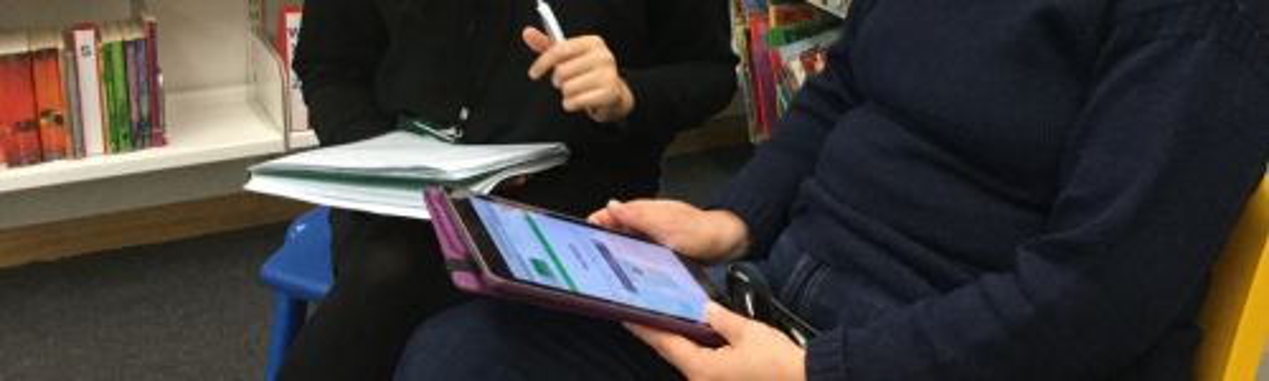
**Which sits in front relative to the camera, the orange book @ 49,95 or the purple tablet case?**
purple tablet case

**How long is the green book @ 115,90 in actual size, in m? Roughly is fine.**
0.2

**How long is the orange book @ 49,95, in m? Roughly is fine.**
0.2

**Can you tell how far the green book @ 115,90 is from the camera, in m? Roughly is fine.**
3.0

